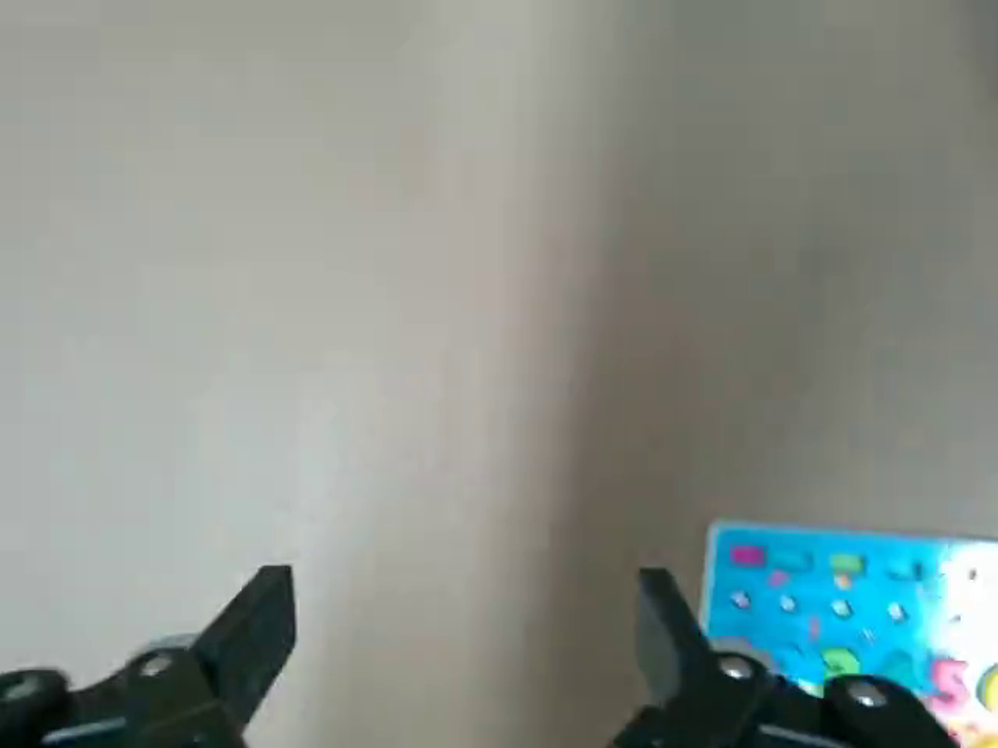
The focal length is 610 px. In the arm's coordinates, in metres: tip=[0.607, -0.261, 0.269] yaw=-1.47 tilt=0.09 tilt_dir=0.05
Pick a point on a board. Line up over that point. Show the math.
Board: at (827, 603)
Going straight down, the gripper lands at: (494, 440)
Offset right in the picture ≈ 0.235 m
Offset up in the picture ≈ -0.115 m
Picture right, in the arm's axes = (cos(yaw), sin(yaw)) = (cos(-1.47), sin(-1.47)) = (0.101, -0.995)
Picture up, in the arm's axes = (-sin(yaw), cos(yaw)) = (0.995, 0.101)
Move = offset right · picture right + offset up · picture up = 0.235 · (0.101, -0.995) + (-0.115) · (0.995, 0.101) = (-0.091, -0.245) m
New position = tip + move = (0.607, -0.261) + (-0.091, -0.245) = (0.516, -0.506) m
Distance to move = √((-0.091)² + (-0.245)²) = 0.261 m
Lined up before moving (within 0.02 m)? 0.261 ≥ 0.02, so no
